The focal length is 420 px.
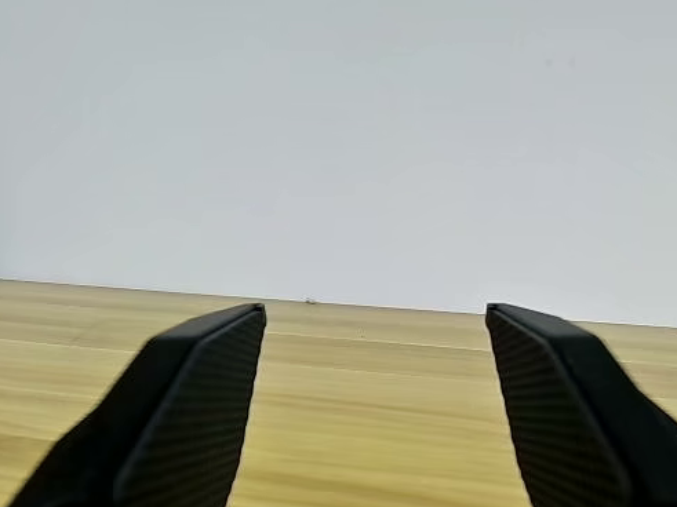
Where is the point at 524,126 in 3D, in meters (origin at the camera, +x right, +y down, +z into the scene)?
(0.253, -0.173, 0.557)

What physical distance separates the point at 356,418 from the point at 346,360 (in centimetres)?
12.4

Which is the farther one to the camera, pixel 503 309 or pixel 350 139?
pixel 350 139

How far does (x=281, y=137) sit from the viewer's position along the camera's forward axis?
0.626 metres

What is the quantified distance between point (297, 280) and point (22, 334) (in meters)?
0.348

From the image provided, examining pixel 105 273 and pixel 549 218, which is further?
pixel 105 273

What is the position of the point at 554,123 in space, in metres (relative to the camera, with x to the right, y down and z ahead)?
(0.291, -0.175, 0.549)

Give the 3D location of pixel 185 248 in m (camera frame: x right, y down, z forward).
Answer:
(-0.243, -0.007, 0.698)

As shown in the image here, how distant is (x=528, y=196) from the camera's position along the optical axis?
57.4 centimetres

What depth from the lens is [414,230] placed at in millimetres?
617

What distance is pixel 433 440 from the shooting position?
290mm

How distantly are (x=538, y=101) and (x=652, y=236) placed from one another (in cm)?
24.0

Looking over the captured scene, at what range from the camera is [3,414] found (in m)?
0.332

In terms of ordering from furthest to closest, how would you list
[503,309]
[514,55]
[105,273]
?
[105,273] > [514,55] > [503,309]

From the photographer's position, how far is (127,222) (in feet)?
2.331

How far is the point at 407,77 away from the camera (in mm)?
572

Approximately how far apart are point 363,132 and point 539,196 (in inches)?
10.42

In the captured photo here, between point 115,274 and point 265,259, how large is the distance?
277mm

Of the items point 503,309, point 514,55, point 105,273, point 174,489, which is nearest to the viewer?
point 174,489

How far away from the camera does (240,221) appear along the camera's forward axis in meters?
0.668

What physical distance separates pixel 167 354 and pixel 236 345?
18 millimetres

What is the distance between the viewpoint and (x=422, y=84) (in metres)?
0.570

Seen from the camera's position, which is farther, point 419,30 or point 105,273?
point 105,273
